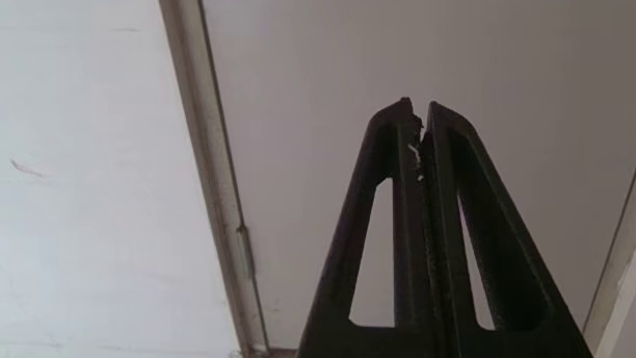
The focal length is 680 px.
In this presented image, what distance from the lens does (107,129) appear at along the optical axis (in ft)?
2.57

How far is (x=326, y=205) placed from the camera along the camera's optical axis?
33.74 inches

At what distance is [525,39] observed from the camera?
0.67 metres

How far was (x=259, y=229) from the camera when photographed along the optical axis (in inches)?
36.09

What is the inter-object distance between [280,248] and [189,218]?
13.7 cm

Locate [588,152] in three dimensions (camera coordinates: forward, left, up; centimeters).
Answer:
(76.1, -31.4, 3.1)

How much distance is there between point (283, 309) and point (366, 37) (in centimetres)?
49.4

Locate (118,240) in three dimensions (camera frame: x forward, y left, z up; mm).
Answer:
(916, 262, -81)

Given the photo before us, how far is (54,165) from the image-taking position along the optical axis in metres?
0.83

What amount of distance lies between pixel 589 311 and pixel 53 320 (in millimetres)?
803

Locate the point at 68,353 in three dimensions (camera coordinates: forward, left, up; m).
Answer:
(1.128, 0.403, -0.281)

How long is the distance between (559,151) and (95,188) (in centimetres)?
56.3

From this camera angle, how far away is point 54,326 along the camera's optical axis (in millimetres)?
1075

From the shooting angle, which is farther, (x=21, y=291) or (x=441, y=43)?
(x=21, y=291)

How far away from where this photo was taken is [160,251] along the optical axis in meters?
0.92

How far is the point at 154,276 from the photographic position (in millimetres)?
961

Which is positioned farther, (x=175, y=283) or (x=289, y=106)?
(x=175, y=283)

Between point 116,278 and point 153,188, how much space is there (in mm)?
201

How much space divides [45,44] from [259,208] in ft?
1.07

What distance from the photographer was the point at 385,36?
0.69m
